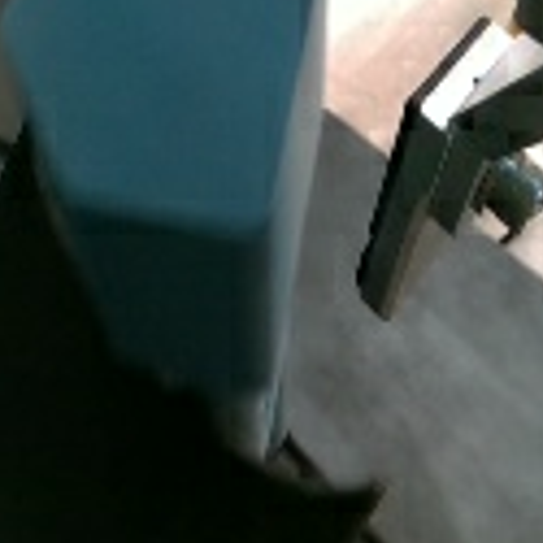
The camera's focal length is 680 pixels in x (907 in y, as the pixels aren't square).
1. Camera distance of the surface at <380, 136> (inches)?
24.5 in
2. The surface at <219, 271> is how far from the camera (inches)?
4.3 in
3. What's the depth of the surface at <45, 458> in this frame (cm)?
16.9 cm
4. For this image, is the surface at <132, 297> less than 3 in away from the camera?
Nope
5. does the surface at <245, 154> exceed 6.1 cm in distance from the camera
Yep
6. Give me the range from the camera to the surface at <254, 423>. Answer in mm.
152 mm
